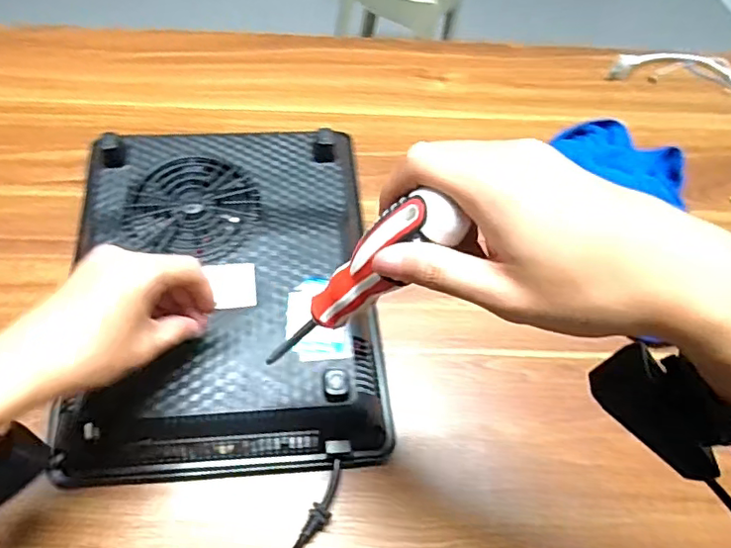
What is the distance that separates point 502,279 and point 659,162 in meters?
0.488

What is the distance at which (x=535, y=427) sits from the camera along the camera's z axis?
19.37 inches

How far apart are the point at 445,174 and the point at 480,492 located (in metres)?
0.322

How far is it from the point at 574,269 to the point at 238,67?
1.839 feet

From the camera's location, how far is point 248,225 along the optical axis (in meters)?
0.502

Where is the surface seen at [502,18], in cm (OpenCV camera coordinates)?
(51.1, -96.6, 218.7)

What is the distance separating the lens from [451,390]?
50.8 cm

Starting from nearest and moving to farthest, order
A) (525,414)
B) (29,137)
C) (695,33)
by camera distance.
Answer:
(525,414) → (29,137) → (695,33)

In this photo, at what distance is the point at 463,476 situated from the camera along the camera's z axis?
480mm

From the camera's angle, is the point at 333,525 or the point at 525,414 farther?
the point at 525,414

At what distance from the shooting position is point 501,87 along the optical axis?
69.7 centimetres

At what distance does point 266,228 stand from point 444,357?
19.7 cm

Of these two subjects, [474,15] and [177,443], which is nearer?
[177,443]

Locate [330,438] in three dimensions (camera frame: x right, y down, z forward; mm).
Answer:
(-27, 127, 436)

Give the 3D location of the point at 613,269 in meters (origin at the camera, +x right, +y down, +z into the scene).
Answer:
(0.096, -0.002, 0.228)

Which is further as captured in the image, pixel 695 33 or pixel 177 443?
pixel 695 33

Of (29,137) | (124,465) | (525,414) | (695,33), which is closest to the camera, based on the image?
(124,465)

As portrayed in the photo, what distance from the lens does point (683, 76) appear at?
760mm

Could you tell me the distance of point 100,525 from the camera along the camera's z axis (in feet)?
1.360

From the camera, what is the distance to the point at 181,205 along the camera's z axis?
502mm

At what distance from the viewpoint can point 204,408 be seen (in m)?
0.418

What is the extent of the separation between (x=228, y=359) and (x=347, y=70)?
1.359ft

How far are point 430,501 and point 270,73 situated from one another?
19.85 inches
